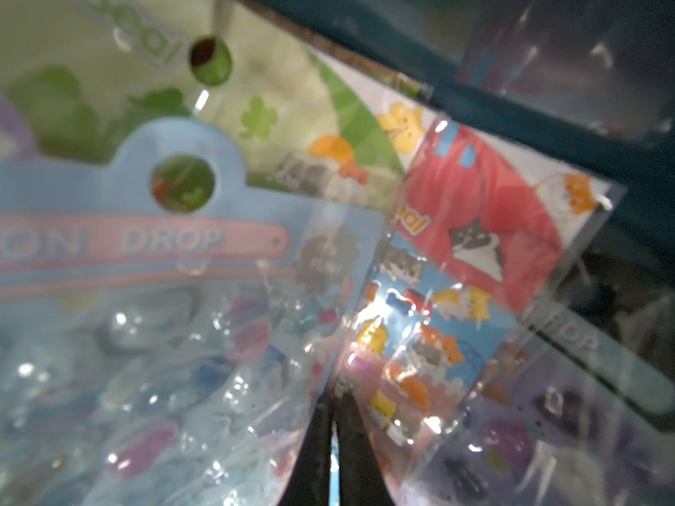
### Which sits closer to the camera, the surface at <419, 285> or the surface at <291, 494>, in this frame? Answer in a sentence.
The surface at <291, 494> is closer to the camera.

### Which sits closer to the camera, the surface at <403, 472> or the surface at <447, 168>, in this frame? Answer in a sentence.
The surface at <447, 168> is closer to the camera.

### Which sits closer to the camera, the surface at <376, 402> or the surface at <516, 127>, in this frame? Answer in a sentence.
The surface at <516, 127> is closer to the camera.

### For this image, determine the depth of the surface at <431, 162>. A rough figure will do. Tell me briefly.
Close to 7 centimetres.

